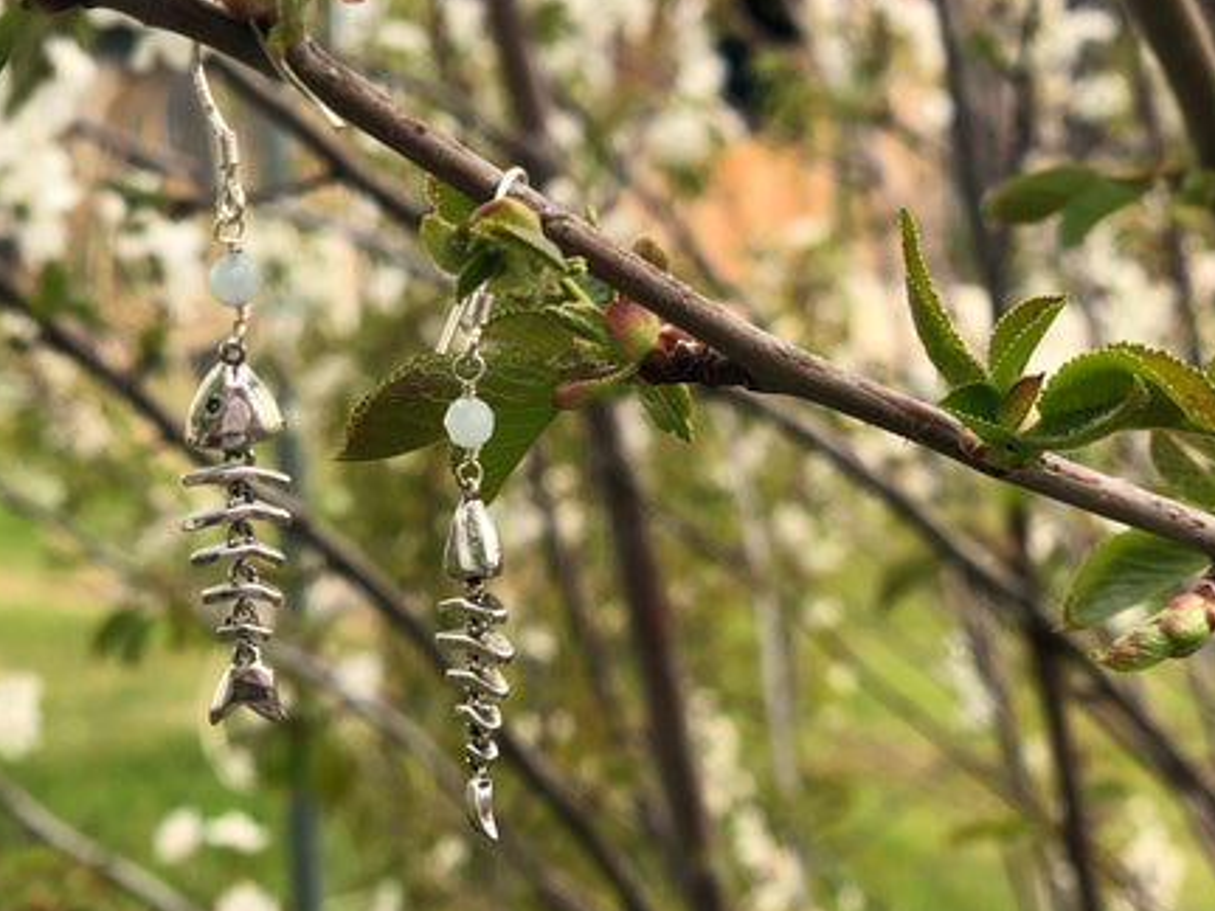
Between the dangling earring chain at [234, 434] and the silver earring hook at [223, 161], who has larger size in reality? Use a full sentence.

Between the silver earring hook at [223, 161] and the dangling earring chain at [234, 434], the bigger item is the dangling earring chain.

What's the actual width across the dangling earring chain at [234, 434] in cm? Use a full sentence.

The true width of the dangling earring chain at [234, 434] is 0.9 cm.

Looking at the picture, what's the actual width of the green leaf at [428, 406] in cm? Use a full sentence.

The real-world width of the green leaf at [428, 406] is close to 1.4 cm.

